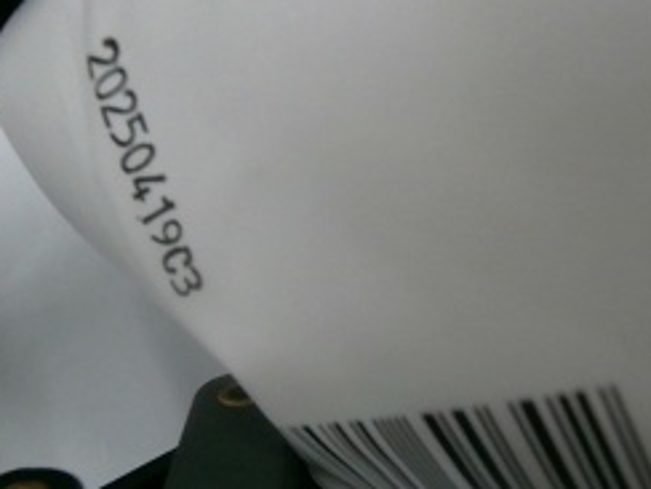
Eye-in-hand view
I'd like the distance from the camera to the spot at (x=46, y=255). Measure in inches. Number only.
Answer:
9.1
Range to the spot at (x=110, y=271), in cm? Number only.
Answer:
21.0
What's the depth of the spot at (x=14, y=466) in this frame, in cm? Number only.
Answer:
17.2
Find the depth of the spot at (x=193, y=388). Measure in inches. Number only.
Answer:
6.4
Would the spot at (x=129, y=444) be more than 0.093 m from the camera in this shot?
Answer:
yep
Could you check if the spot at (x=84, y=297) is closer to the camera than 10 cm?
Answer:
nope
